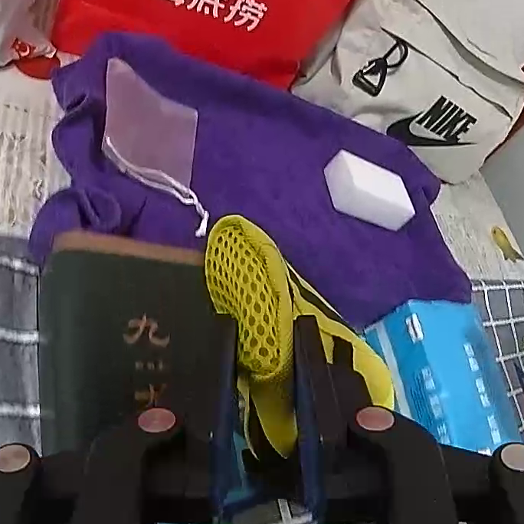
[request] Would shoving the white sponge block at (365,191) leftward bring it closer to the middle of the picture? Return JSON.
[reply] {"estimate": "yes"}
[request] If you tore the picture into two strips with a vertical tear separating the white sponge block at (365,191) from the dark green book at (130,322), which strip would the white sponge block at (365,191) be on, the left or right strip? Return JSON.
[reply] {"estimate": "right"}
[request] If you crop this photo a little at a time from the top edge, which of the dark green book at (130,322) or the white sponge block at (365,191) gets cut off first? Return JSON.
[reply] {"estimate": "the white sponge block"}
